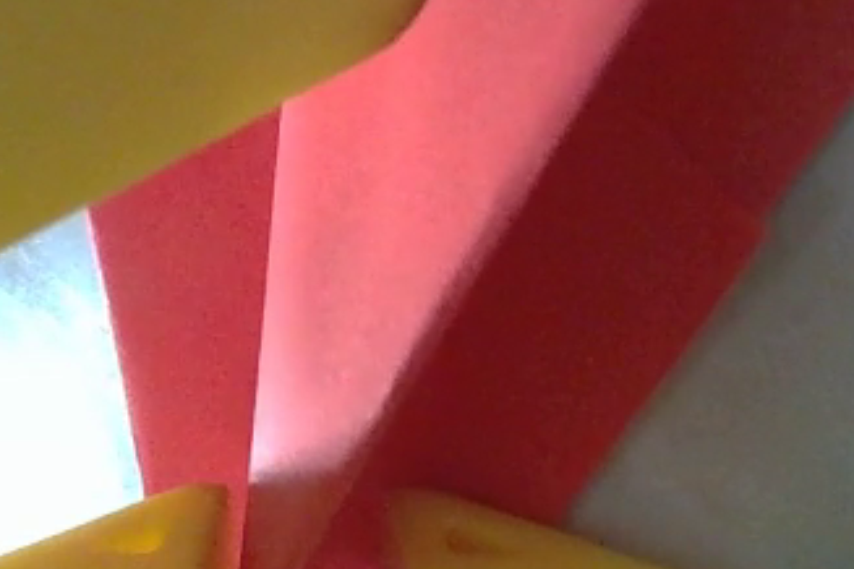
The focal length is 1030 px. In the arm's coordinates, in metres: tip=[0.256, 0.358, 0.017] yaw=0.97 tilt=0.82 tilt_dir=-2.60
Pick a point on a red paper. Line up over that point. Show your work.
Red paper: at (599, 35)
Where the gripper would land: (318, 537)
Offset right in the image ≈ 0.028 m
Offset up in the image ≈ 0.046 m
Image right, in the arm's axes = (cos(yaw), sin(yaw)) = (cos(0.97), sin(0.97)) = (0.565, 0.825)
Image up, in the arm's axes = (-sin(yaw), cos(yaw)) = (-0.825, 0.565)
Move = offset right × image right + offset up × image up = 0.028 × (0.565, 0.825) + 0.046 × (-0.825, 0.565) = (-0.022, 0.049) m
New position = tip + move = (0.256, 0.358) + (-0.022, 0.049) = (0.234, 0.407) m
Distance to move = √((-0.022)² + 0.049²) = 0.054 m
Lined up to begin with (within 0.02 m)? 0.054 ≥ 0.02, so no
